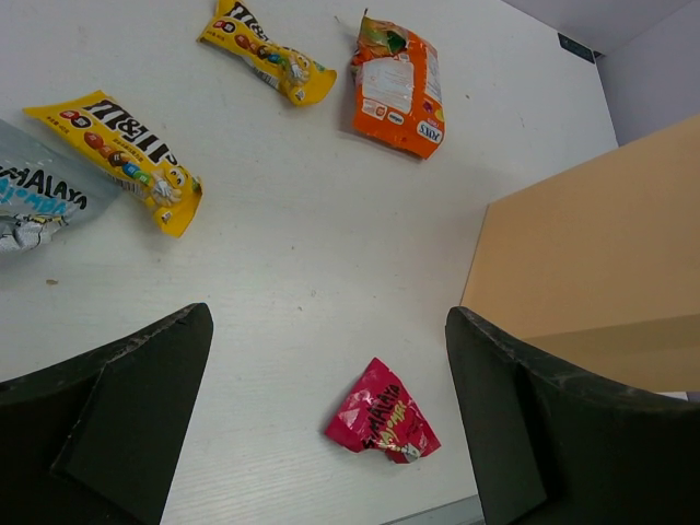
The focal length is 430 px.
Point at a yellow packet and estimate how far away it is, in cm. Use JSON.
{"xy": [93, 123], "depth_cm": 30.5}
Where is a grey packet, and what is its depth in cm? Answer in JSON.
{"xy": [51, 190], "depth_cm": 30.1}
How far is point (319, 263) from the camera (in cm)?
40.4
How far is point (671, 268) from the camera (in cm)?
29.5
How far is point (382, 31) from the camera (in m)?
0.478
